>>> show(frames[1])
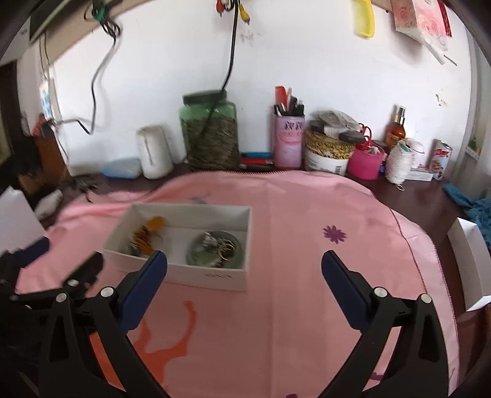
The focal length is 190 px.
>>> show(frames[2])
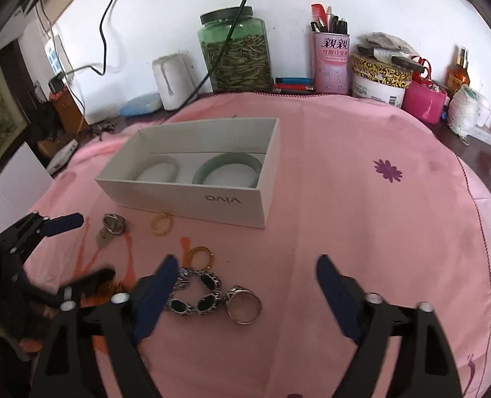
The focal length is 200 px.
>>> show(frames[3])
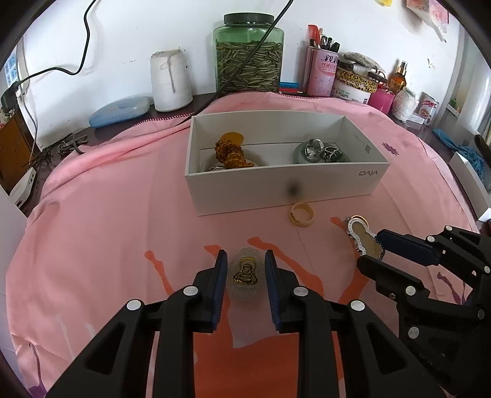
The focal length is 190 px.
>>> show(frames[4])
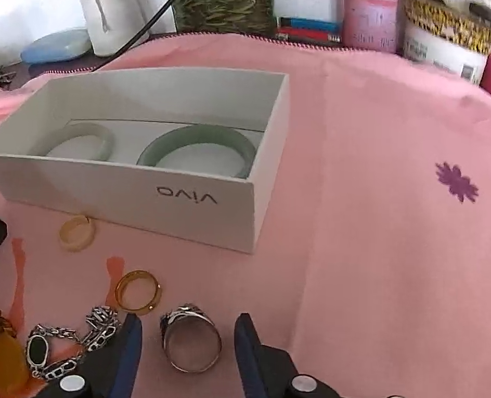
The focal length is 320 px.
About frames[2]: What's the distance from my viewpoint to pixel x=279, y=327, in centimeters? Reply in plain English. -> I'd say 11.0 centimeters.
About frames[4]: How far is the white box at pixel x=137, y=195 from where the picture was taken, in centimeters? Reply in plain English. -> It's roughly 13.9 centimeters from the lens.
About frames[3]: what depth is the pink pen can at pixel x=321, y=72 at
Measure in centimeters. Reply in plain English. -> About 28.4 centimeters.
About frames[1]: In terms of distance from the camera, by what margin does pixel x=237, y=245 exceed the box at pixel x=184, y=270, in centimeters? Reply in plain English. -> Pixel x=237, y=245 is 5.8 centimeters farther back.
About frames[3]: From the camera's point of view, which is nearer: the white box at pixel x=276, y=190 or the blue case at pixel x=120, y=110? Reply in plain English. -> The white box is nearer the lens.
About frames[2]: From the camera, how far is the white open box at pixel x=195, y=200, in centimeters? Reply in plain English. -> Approximately 15.3 centimeters.
